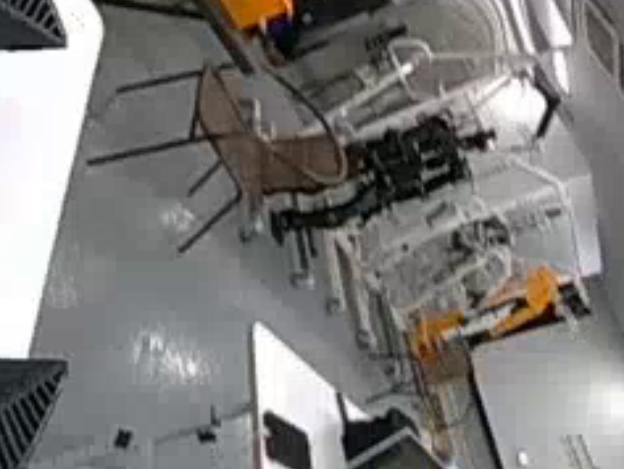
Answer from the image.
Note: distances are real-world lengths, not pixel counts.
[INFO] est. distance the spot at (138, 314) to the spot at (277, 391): 1.1 meters
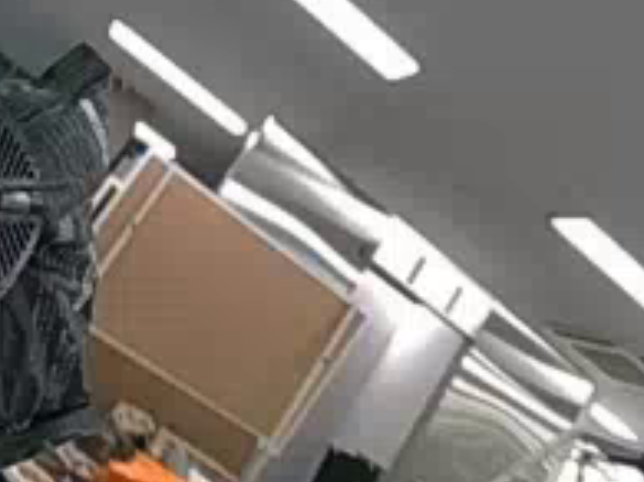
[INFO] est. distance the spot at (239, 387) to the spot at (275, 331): 0.3 meters
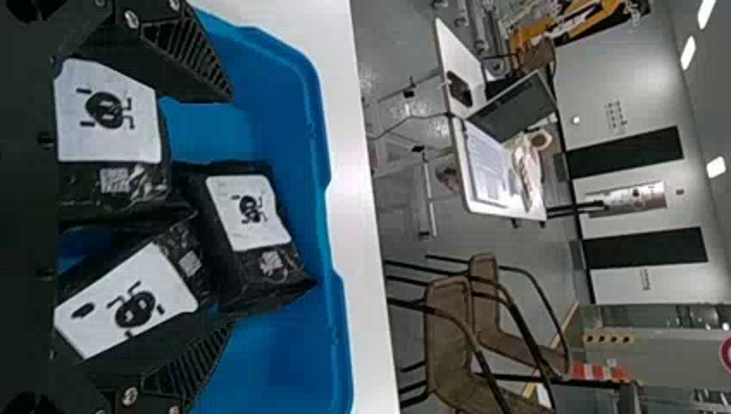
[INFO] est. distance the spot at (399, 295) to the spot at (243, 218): 1.8 meters
